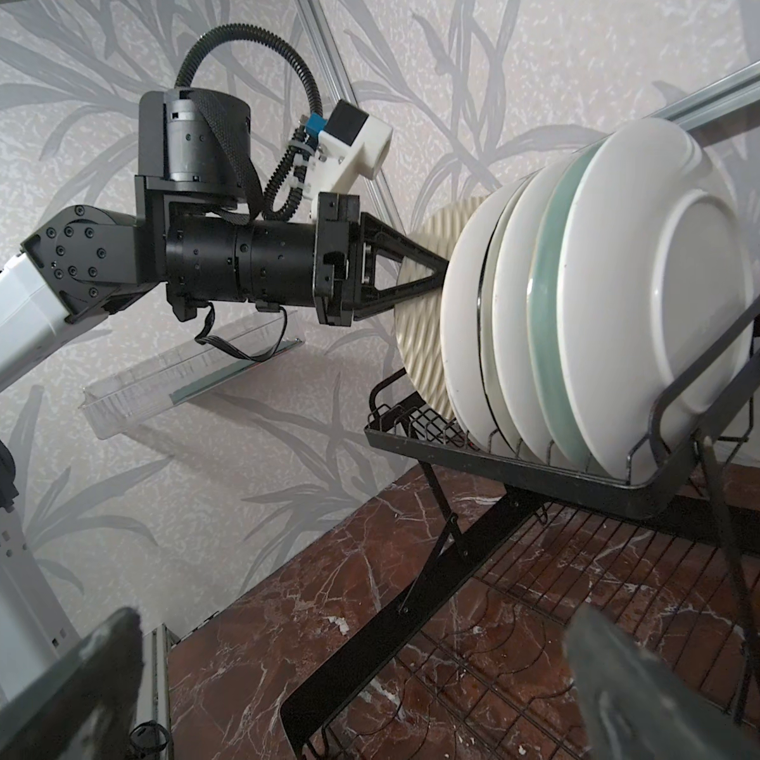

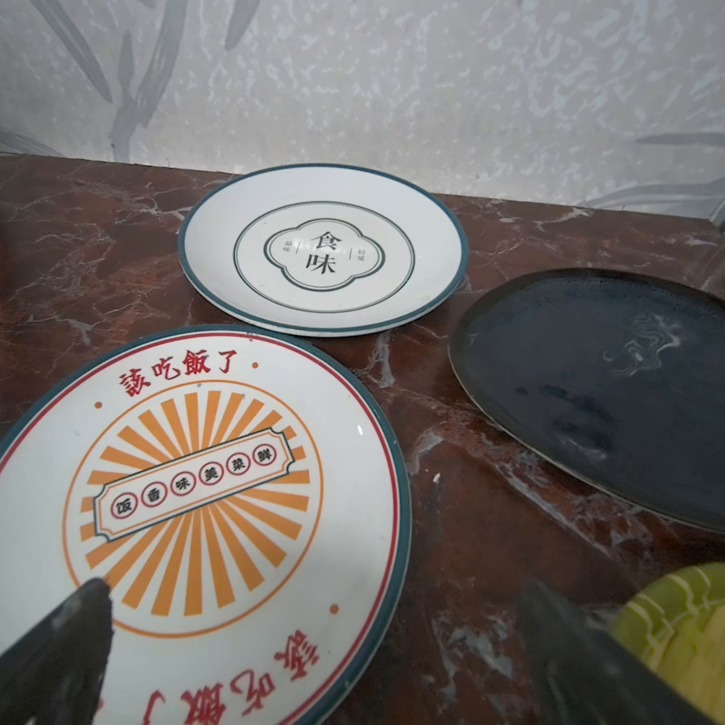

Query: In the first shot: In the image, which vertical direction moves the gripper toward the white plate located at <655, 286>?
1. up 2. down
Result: 1. up
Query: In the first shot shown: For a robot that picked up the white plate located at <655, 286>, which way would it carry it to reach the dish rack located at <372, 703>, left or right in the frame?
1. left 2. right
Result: 1. left
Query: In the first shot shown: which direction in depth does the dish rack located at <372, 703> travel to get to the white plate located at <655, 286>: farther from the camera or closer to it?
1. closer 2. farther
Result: 1. closer
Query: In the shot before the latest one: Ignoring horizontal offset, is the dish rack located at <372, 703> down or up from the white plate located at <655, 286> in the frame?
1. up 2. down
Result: 2. down
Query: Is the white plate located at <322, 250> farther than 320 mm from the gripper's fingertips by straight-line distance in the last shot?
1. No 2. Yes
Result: 1. No
